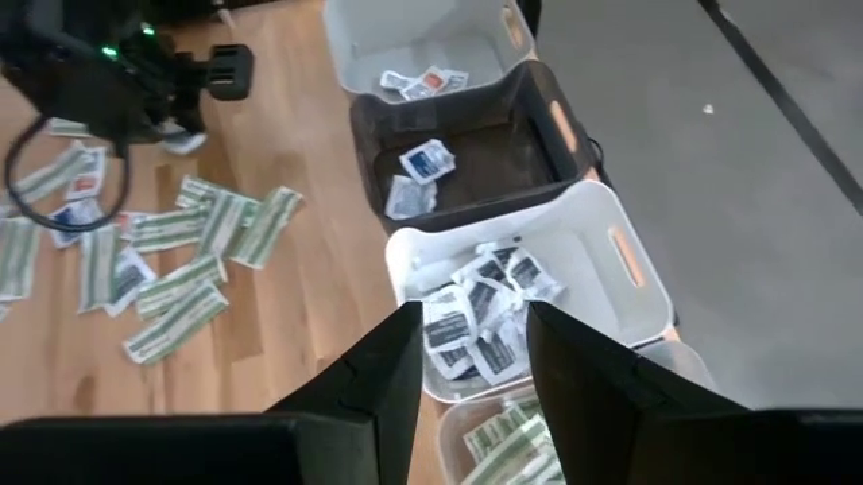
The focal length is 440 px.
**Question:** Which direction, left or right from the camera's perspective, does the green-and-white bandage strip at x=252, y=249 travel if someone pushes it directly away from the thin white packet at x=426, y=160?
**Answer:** left

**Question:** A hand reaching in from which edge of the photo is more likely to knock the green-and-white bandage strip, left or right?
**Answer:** left

